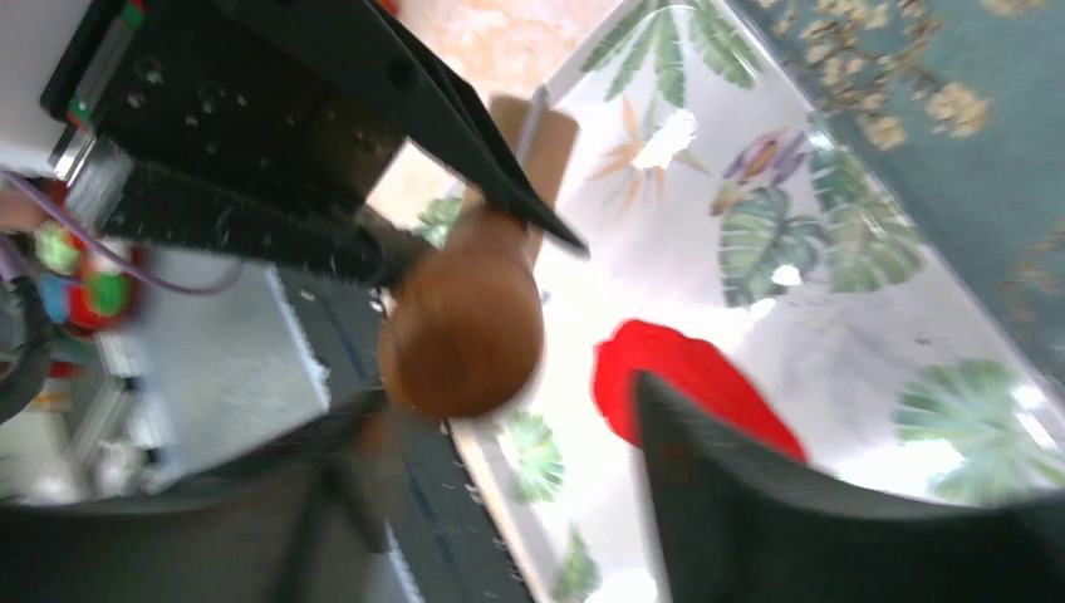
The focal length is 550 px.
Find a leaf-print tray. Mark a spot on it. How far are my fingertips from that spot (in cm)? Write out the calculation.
Where the fingertips would meet: pixel (518, 380), depth ≈ 14.9 cm
Leaf-print tray: pixel (764, 256), depth ≈ 30.6 cm
Forward = object depth − fingertip depth = 30.6 − 14.9 = 15.7 cm
Right of the fingertips ≈ 13.5 cm
Down from the fingertips ≈ -4.8 cm
Total distance = √(forward² + right² + down²) = √(15.7² + 13.5² + (-4.8)²) = 21.3 cm
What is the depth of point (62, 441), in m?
1.005
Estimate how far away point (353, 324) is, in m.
0.518
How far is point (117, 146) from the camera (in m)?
0.113
